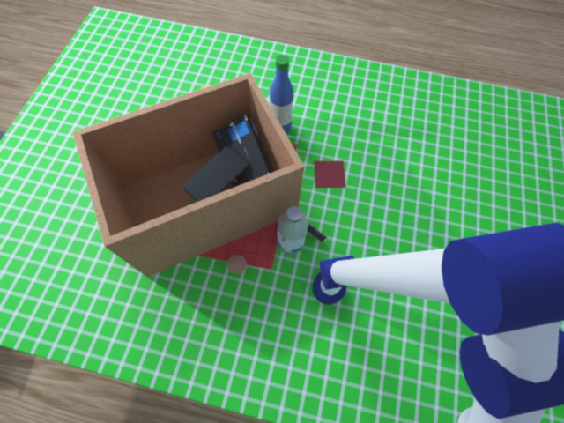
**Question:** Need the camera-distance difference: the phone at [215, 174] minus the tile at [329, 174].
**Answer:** Approximately -15.5 cm

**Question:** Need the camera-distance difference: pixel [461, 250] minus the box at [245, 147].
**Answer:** Approximately -58.1 cm

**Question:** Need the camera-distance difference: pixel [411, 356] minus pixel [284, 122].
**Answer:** Approximately -17.8 cm

